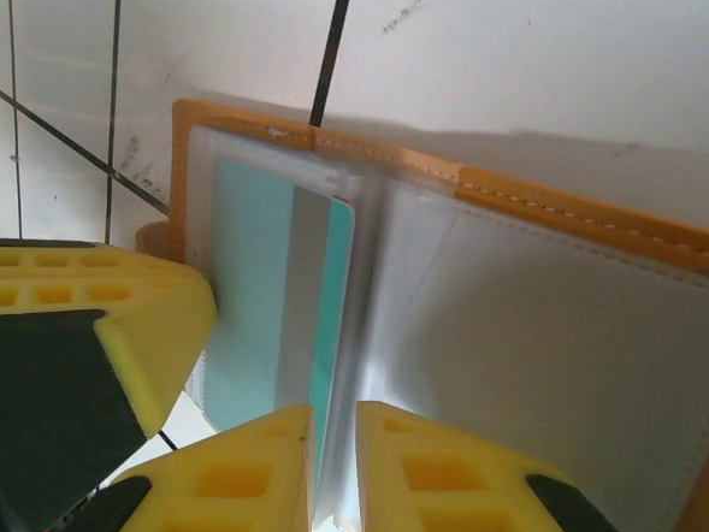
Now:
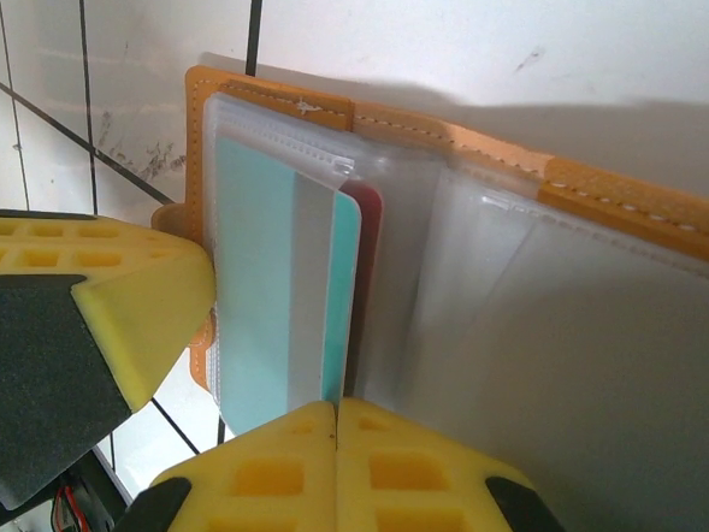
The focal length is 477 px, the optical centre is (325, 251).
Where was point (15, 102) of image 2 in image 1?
[17, 113]
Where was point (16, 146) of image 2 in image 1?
[13, 157]
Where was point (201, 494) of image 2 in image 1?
on the gripper
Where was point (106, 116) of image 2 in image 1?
[133, 141]
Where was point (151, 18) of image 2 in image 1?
[200, 52]
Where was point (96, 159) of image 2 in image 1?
[115, 181]
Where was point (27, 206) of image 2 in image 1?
[19, 220]
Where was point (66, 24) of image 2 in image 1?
[94, 44]
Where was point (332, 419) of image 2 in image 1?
on the gripper
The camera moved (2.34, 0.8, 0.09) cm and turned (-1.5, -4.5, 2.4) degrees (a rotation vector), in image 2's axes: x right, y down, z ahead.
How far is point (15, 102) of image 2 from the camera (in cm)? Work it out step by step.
Same point in image 1: (17, 113)
Lens distortion: small
Corrected for the turn = (17, 113) rotated by (1.5, 4.5, -2.4) degrees = (60, 118)
Parallax in x = 60 - 15 = 45 px
Pixels from centre = 60 - 325 = -265 px
Depth = (focal length · move right - pixels from centre · move ahead) / parallax = (477 · 2.34 - (-265) · 0.09) / 45 = (1116.18 - (-23.85)) / 45 = 1140.03 / 45 = 25.3 cm
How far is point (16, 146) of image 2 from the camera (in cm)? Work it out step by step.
Same point in image 1: (13, 157)
Lens distortion: small
Corrected for the turn = (13, 157) rotated by (1.5, 4.5, -2.4) degrees = (59, 161)
Parallax in x = 59 - 16 = 43 px
Pixels from centre = 59 - 325 = -266 px
Depth = (focal length · move right - pixels from centre · move ahead) / parallax = (477 · 2.34 - (-266) · 0.09) / 43 = (1116.18 - (-23.94)) / 43 = 1140.12 / 43 = 26.5 cm
